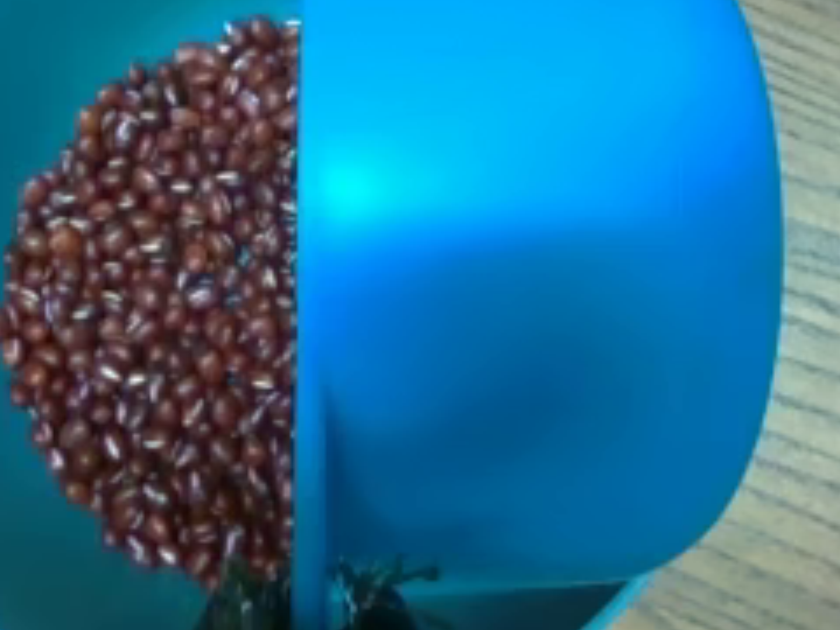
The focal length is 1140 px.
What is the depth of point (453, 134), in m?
0.101
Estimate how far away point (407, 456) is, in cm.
10.4
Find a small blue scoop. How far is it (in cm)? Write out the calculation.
Position in the image: (537, 124)
Edge pixels: (298, 229), (778, 236)
Span in pixels = √((778 − 298)² + (236 − 229)²) = 480 px
Actual span ≈ 4.5 cm
Depth = focal length × actual span / span in pixels = 1140 × 4.5 / 480 = 10.7 cm
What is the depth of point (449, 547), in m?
0.110
